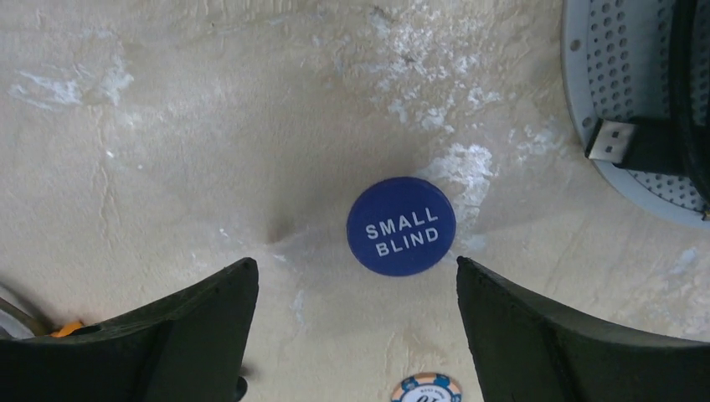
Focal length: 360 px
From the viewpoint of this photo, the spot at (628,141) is 5in away.
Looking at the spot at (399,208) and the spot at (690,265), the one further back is the spot at (690,265).
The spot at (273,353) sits 7in from the camera.
